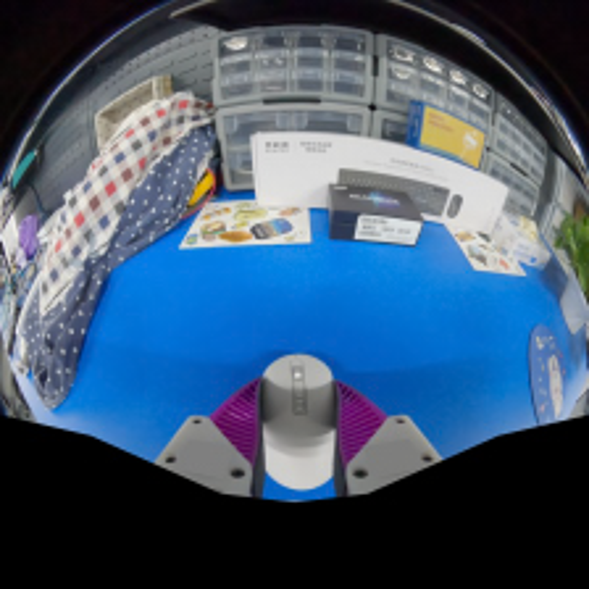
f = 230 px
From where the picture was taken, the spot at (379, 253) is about 31.6 centimetres away.
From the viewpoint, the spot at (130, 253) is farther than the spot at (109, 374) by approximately 12.5 centimetres.
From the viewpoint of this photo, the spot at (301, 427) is 11.7 centimetres away.
